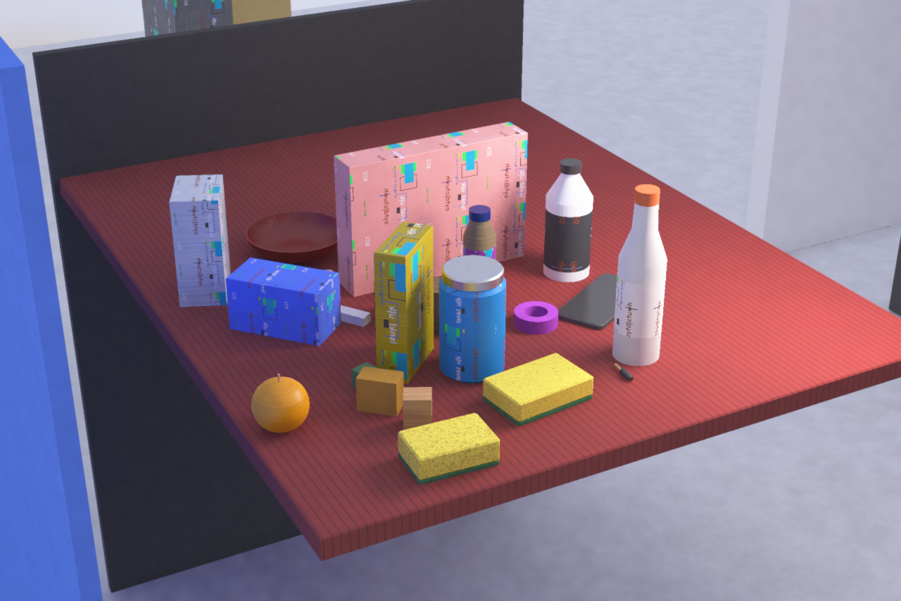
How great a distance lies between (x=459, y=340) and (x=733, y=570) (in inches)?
51.89

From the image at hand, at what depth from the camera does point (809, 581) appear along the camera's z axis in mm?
2737

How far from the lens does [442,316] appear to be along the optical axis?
168.9cm

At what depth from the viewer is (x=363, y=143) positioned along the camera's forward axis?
2453mm

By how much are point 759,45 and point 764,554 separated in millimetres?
3600

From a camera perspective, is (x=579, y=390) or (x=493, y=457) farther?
(x=579, y=390)

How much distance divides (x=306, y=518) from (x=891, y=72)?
119.37 inches

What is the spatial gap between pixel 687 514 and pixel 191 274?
145.2cm

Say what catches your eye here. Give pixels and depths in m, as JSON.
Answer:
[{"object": "bottle", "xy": [568, 225], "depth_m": 1.924}]

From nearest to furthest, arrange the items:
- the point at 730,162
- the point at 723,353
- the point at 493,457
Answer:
the point at 493,457 < the point at 723,353 < the point at 730,162

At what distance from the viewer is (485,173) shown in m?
1.944

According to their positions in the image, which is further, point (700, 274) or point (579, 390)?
point (700, 274)

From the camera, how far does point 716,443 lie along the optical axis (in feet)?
10.428

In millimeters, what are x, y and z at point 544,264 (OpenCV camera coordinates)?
(135, -51, 1981)

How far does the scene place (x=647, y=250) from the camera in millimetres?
1686

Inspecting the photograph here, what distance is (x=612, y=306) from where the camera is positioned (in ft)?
6.168

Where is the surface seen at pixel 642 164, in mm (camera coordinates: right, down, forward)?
(658, -467, 4721)

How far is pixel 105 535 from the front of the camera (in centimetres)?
264.3
